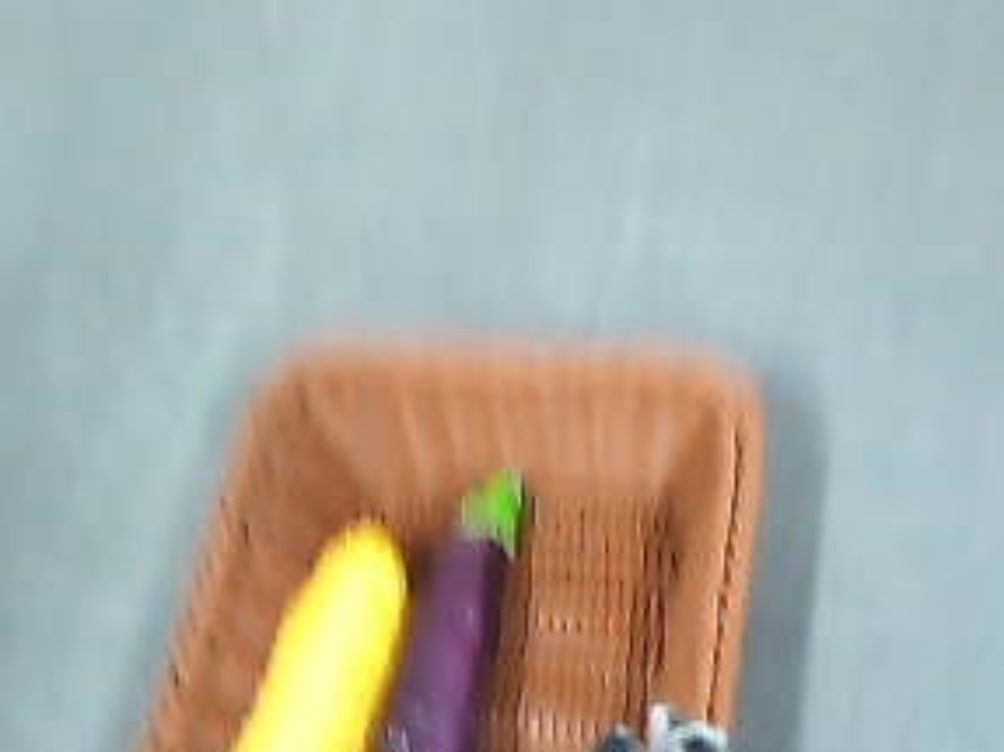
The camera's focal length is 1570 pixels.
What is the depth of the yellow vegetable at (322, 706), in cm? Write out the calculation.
Actual size ≈ 4.1 cm
Edges: (259, 691), (375, 719)
Size in pixels = √((375 − 259)² + (719 − 691)²) = 119 px
Distance from the camera = focal length × actual size / size in pixels = 1570 × 4.1 / 119 = 54.1 cm
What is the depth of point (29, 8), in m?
0.802
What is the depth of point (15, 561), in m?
0.632
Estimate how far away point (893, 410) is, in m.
0.637
